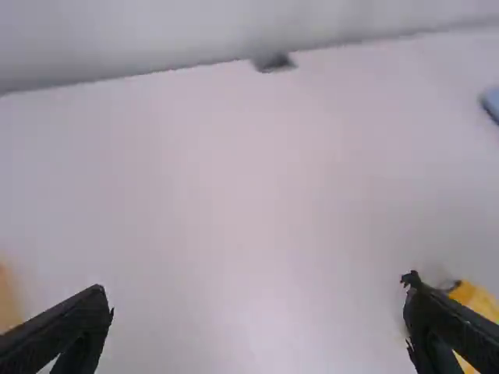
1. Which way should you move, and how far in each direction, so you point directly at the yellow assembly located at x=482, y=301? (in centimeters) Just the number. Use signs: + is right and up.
(21.4, -14.8)
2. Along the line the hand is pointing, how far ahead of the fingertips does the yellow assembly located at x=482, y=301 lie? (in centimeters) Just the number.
14.1
